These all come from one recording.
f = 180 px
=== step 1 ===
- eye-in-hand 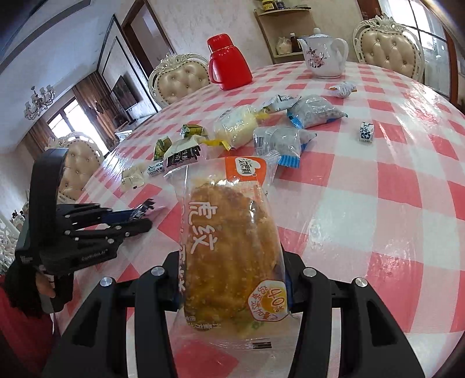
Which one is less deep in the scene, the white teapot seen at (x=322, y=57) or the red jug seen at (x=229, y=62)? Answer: The white teapot.
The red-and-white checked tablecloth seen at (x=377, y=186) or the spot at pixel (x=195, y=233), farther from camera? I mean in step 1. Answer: The red-and-white checked tablecloth seen at (x=377, y=186).
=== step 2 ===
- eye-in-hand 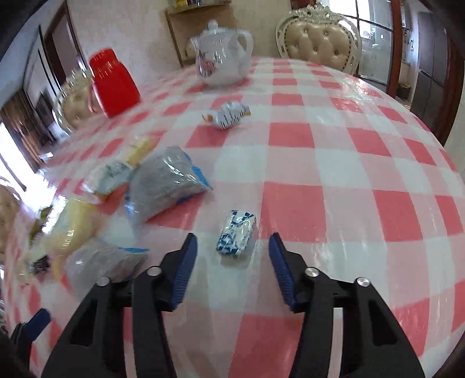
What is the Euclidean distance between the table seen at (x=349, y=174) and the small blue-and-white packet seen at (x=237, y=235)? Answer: 129 mm.
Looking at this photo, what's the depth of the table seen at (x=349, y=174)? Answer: 155 mm.
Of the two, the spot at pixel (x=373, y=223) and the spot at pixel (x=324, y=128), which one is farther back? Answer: The spot at pixel (x=324, y=128).
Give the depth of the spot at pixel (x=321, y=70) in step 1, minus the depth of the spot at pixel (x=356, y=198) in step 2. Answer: 251 mm.
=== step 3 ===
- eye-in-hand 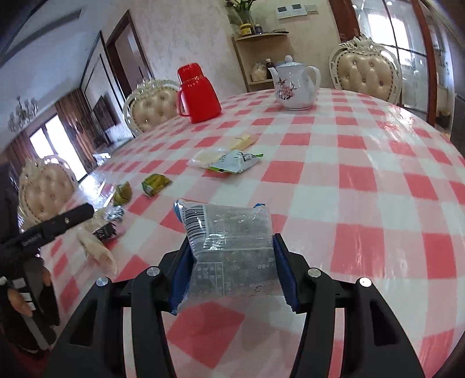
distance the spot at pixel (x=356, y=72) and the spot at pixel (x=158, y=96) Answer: 1448 mm.
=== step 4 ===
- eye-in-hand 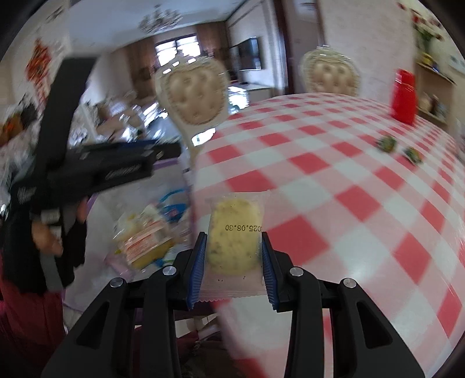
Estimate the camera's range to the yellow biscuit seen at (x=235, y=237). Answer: 117 mm.
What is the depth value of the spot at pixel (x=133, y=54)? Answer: 3304 mm.
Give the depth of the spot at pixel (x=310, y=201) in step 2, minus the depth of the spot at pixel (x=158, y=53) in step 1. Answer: -1896 mm.
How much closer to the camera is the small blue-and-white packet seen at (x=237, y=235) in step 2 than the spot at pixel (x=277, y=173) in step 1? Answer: 79 mm.
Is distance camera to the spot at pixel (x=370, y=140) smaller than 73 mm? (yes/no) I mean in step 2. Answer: No.
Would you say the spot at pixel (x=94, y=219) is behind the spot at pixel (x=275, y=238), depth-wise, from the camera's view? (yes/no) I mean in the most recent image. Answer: Yes.
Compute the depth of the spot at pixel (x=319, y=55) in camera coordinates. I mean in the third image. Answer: 914 mm.
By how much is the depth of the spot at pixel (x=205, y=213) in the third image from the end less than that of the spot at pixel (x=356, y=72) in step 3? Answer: 596 mm.
